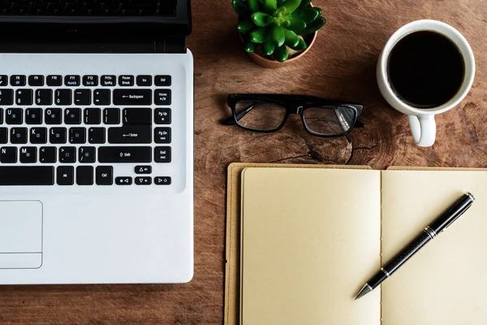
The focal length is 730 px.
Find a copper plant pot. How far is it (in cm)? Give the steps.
Location: (276, 62)
Endpoints: (254, 62), (313, 43)
Apparent span = sqrt((313 - 254)^2 + (62 - 43)^2) = 62 px
Real span: about 6.2 cm
Depth = focal length * real span / apparent span = 730 * 6.2 / 62 = 73.0 cm
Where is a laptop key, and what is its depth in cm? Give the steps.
Location: (125, 154)
Endpoints: (98, 154), (151, 154)
Apparent span = 151 - 98 = 53 px
Real span: about 5.0 cm
Depth = focal length * real span / apparent span = 730 * 5.0 / 53 = 68.9 cm
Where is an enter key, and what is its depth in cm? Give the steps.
Location: (130, 134)
Endpoints: (108, 136), (151, 133)
Apparent span = sqrt((151 - 108)^2 + (136 - 133)^2) = 43 px
Real span: about 4.1 cm
Depth = focal length * real span / apparent span = 730 * 4.1 / 43 = 69.6 cm
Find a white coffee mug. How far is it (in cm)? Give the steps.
Location: (417, 114)
Endpoints: (417, 144), (433, 20)
Apparent span = sqrt((433 - 417)^2 + (144 - 20)^2) = 125 px
Real span: about 12.0 cm
Depth = focal length * real span / apparent span = 730 * 12.0 / 125 = 70.1 cm
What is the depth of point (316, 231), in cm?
73.9
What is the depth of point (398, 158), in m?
0.756
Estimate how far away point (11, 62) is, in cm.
70.9
